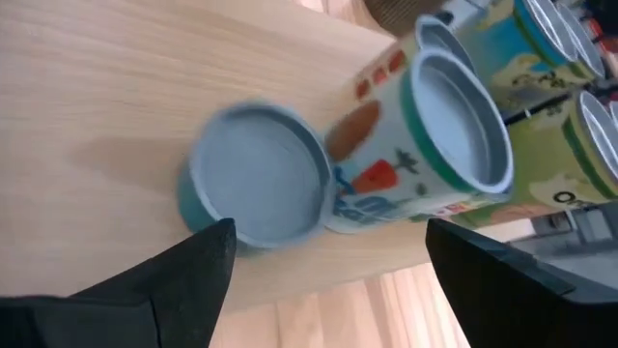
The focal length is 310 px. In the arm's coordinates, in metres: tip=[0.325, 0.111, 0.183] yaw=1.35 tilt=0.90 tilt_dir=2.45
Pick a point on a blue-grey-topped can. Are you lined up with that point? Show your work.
Blue-grey-topped can: at (254, 179)
Where the gripper would land, going straight down: (300, 243)
Gap right in the picture ≈ -0.020 m
Gap up in the picture ≈ 0.026 m
Picture right, in the arm's axes = (cos(yaw), sin(yaw)) = (cos(1.35), sin(1.35)) = (0.219, 0.976)
Picture up, in the arm's axes = (-sin(yaw), cos(yaw)) = (-0.976, 0.219)
Move = gap right × picture right + gap up × picture up = -0.020 × (0.219, 0.976) + 0.026 × (-0.976, 0.219) = (-0.030, -0.014) m
New position = tip + move = (0.325, 0.111) + (-0.030, -0.014) = (0.295, 0.097) m
Distance to move = √((-0.030)² + (-0.014)²) = 0.033 m
Lined up (within 0.02 m)? 0.033 ≥ 0.02, so no
